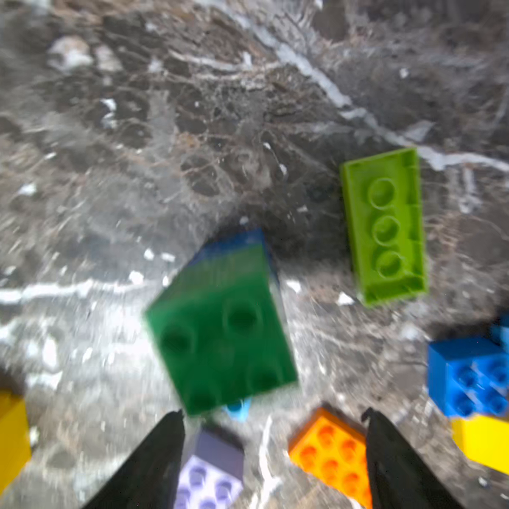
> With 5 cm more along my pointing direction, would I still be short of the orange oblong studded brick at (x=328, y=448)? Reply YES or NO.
NO
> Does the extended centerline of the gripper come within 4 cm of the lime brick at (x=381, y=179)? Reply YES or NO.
NO
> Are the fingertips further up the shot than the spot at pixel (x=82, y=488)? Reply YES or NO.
YES.
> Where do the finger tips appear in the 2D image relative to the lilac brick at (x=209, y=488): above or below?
In the 2D image, the finger tips are above the lilac brick at (x=209, y=488).
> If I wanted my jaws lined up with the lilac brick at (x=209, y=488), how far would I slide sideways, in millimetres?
It comes to 34 mm to the left.
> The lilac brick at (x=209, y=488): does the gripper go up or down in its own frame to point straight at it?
Go down.
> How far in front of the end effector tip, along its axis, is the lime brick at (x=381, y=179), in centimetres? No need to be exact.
7 cm.
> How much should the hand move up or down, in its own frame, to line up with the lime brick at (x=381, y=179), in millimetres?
The gripper should go 61 mm up.
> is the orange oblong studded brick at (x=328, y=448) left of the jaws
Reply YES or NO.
NO
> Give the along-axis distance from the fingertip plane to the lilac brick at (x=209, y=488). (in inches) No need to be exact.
1 in forward.
